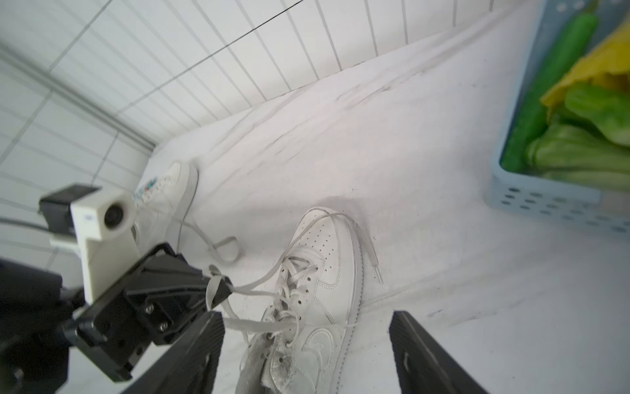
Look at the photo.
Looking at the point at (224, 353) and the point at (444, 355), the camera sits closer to the point at (444, 355).
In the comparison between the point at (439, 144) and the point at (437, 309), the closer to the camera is the point at (437, 309).
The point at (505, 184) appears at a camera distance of 8.2 in.
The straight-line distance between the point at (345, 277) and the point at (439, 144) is 8.5 in.
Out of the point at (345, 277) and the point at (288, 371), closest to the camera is the point at (288, 371).
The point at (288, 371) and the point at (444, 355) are 6.8 in apart.
